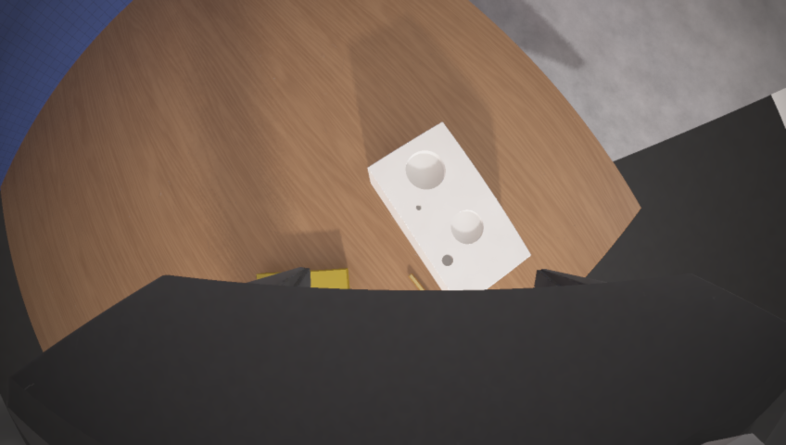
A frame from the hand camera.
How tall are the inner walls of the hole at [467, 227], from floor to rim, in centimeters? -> 0.4
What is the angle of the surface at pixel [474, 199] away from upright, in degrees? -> 90
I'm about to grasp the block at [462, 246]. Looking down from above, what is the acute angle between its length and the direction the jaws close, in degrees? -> 55
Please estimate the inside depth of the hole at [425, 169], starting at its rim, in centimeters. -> 0.8
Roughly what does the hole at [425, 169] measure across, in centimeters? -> 3.6
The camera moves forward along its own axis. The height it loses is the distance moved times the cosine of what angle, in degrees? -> 5
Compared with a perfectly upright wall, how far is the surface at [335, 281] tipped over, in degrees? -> 90
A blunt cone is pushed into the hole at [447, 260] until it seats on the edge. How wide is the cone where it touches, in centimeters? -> 1.0
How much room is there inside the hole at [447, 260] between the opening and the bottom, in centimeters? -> 0.9
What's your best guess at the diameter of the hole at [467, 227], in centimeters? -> 3.0
